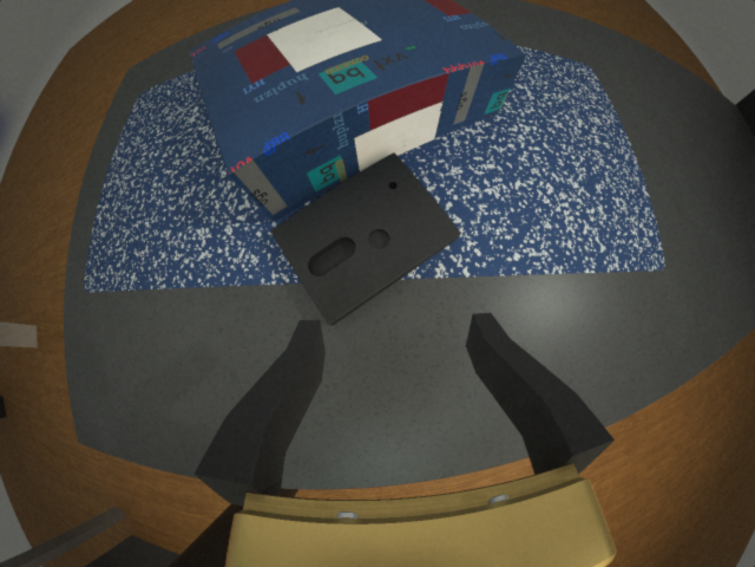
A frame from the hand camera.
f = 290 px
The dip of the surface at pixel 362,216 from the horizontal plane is 0 degrees.
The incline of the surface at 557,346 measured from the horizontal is 0 degrees.
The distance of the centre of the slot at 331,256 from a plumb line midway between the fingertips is 68mm.
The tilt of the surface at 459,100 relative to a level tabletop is 90 degrees.
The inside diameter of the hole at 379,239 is 15mm.
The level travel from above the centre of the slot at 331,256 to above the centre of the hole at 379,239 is 35mm.
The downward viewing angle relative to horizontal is 81 degrees.
